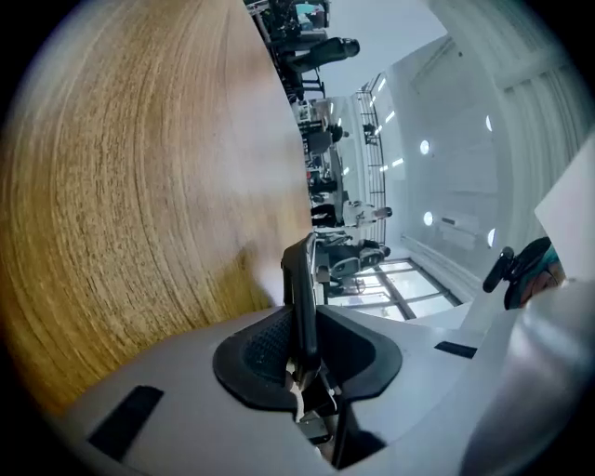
1. Let me know the depth of the surface at (306, 204).
a. 65 cm b. 160 cm c. 102 cm
a. 65 cm
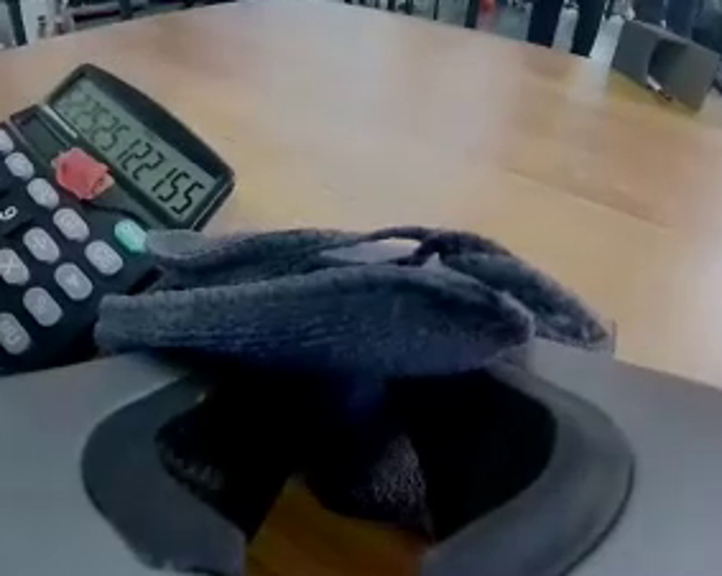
2. Let me know the depth of the surface at (139, 253).
a. 21 cm b. 14 cm c. 32 cm d. 9 cm
b. 14 cm
